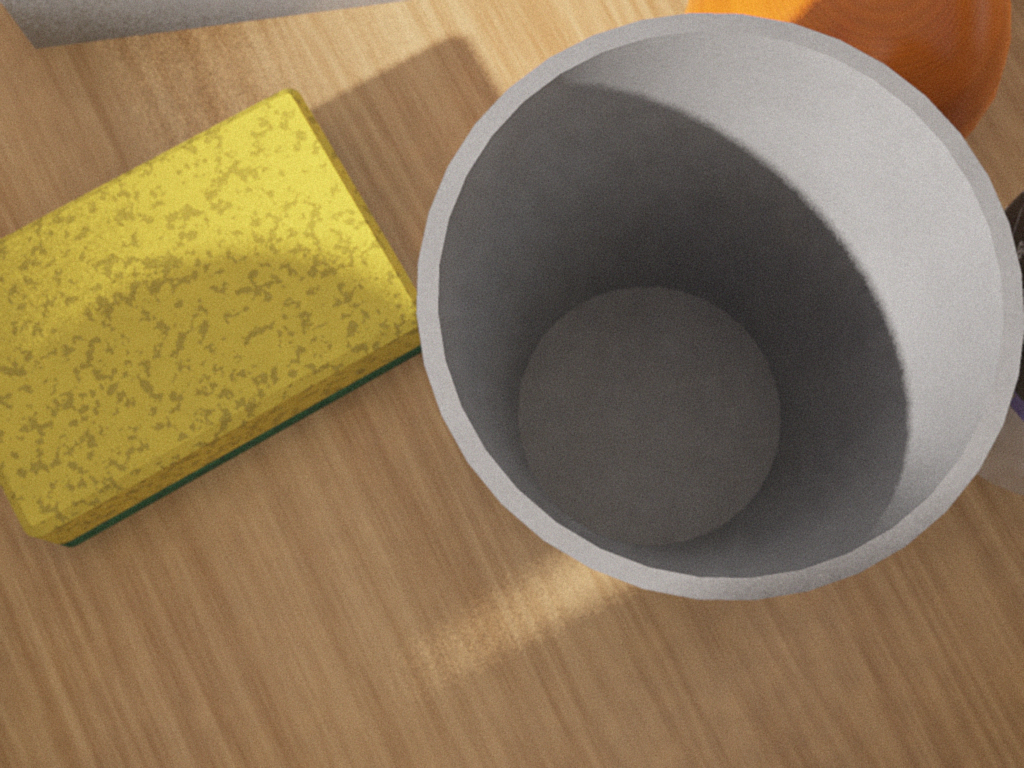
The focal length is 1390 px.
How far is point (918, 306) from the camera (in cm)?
22.5
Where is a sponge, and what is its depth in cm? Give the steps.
Position in the image: (188, 318)
Opposite edges: (96, 189), (243, 452)
Apparent span = √((243 − 96)² + (452 − 189)²) = 301 px
Actual span ≈ 6.0 cm
Distance = focal length × actual span ÷ apparent span = 1390 × 6.0 ÷ 301 = 27.7 cm
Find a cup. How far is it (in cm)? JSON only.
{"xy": [720, 306], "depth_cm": 29.3}
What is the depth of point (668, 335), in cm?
29.3
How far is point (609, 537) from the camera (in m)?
0.284
